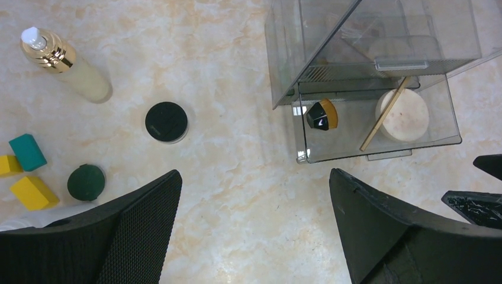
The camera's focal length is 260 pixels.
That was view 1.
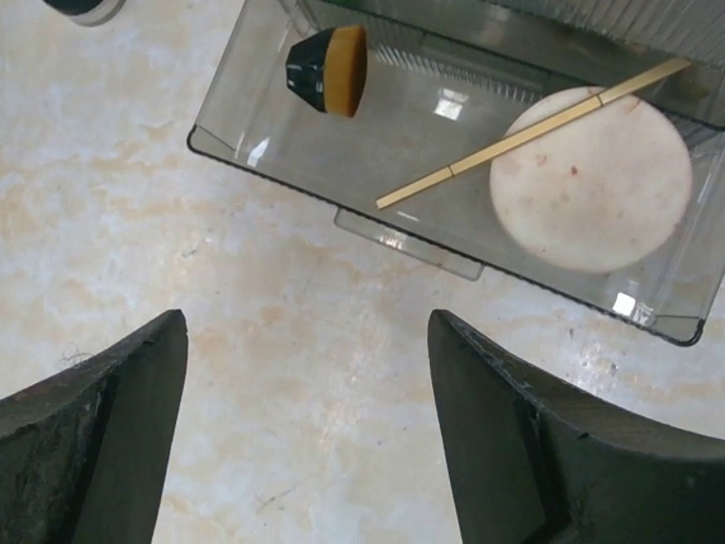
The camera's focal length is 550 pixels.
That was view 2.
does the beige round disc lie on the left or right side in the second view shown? Right.
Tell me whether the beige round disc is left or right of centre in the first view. Right.
